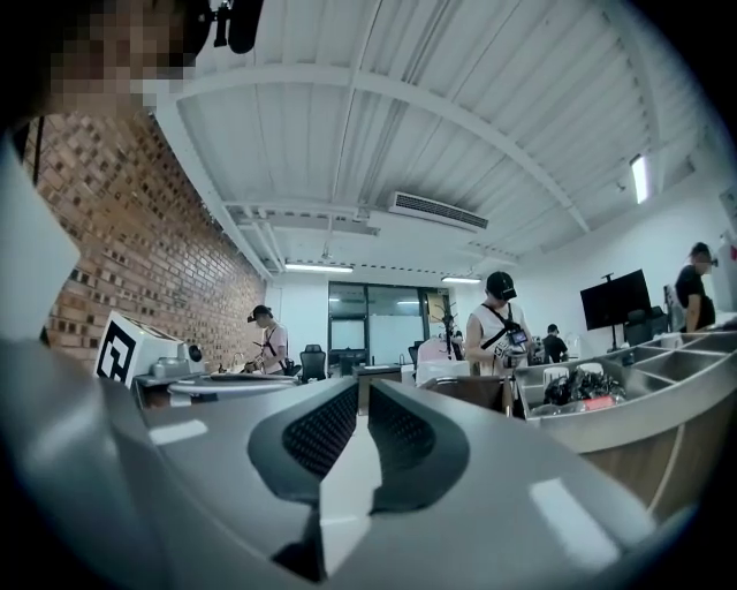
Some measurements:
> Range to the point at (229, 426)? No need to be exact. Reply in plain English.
Its depth is about 4 centimetres.
